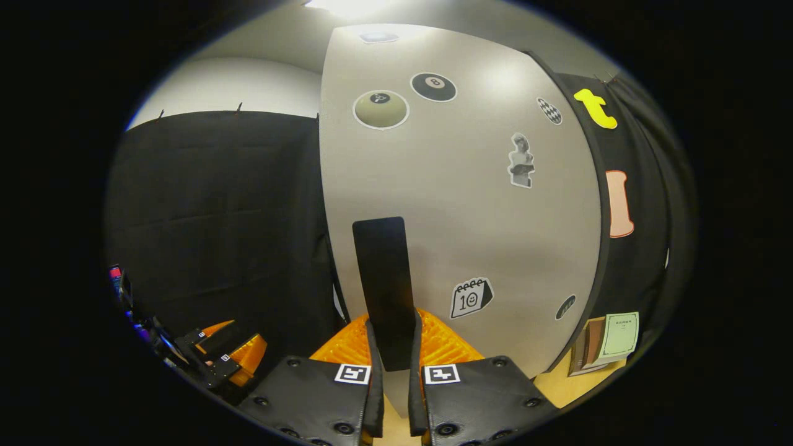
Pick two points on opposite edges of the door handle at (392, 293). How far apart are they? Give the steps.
Physical size ≈ 2.7 cm
Endpoints: (364, 297), (411, 291)
Size in the image = √((411 - 364)² + (297 - 291)²) = 47 px
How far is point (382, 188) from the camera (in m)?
0.139
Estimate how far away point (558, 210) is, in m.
0.148
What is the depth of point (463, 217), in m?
0.143
